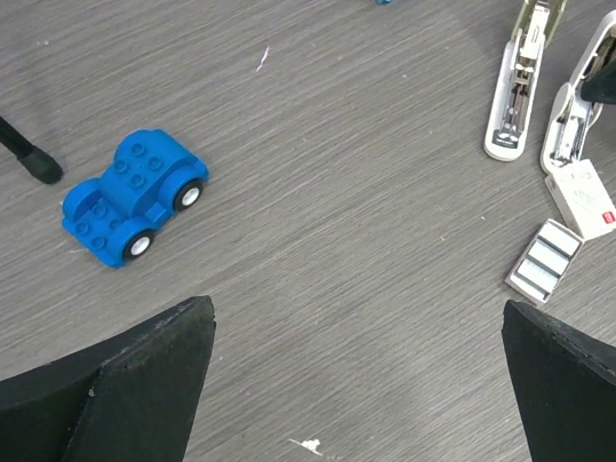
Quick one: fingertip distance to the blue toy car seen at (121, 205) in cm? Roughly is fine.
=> 24 cm.
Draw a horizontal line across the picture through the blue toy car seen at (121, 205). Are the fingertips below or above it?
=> Below.
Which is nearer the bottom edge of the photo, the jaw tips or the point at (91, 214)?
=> The jaw tips.
